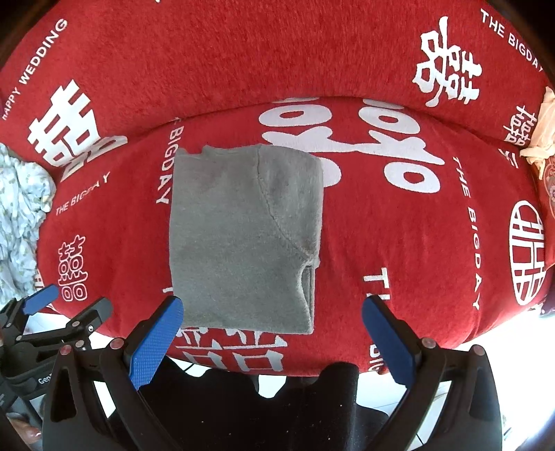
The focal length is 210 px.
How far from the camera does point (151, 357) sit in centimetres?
8.0

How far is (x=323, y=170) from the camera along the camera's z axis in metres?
0.326

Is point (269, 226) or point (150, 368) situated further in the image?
point (269, 226)

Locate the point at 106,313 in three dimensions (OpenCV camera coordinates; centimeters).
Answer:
(-13.7, 6.5, 12.7)

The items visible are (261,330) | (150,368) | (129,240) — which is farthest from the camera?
(129,240)

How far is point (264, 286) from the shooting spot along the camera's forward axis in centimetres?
26.7

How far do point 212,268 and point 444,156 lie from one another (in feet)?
1.572

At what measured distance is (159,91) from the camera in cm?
28.2

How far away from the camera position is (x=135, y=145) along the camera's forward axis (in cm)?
41.3

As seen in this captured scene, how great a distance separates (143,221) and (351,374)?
46.1 centimetres

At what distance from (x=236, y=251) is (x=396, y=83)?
0.391 meters

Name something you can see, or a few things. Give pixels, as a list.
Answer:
- cream cloth (543,128)

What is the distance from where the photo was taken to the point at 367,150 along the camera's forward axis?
32.8cm

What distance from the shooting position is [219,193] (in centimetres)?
28.8

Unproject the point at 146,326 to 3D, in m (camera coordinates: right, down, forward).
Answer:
(-0.063, 0.046, 0.086)

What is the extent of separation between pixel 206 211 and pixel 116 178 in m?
0.322

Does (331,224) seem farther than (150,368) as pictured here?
Yes

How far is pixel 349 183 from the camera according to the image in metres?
0.317
